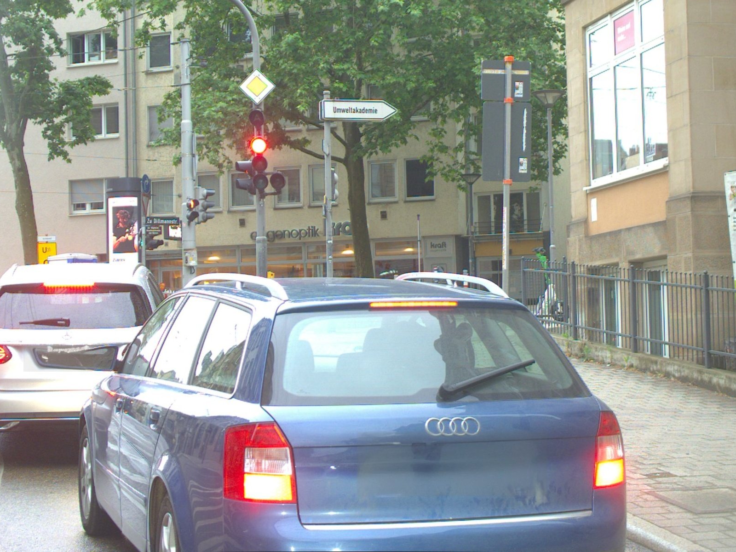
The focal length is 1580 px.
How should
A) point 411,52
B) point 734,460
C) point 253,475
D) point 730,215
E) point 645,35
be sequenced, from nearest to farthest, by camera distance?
point 253,475 < point 734,460 < point 730,215 < point 645,35 < point 411,52

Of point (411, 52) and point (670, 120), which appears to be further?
point (411, 52)

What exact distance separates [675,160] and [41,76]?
3928 centimetres

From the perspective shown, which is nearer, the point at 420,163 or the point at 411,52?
the point at 411,52

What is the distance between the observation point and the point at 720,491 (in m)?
9.83

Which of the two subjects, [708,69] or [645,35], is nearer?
[708,69]

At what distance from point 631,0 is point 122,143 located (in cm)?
4533

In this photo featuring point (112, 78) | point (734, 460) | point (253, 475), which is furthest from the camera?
point (112, 78)

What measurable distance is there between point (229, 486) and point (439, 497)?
28.4 inches

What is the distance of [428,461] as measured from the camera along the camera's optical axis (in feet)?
17.8

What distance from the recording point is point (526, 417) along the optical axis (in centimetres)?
550

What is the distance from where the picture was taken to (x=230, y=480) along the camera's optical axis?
5.41m

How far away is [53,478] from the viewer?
11072 millimetres

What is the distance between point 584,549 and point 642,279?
14430 mm

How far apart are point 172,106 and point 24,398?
40.9 meters

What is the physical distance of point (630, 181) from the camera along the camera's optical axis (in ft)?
65.7

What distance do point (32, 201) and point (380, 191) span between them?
13.0 metres

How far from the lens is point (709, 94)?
1798cm

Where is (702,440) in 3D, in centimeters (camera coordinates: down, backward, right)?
(127, -1223, 258)

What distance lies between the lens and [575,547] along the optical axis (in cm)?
553

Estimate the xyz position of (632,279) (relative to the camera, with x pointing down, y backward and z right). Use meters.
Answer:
(0.05, -20.27, 3.40)

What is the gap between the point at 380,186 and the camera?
2292 inches

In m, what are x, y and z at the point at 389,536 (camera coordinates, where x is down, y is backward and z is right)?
(0.88, -5.35, 0.07)
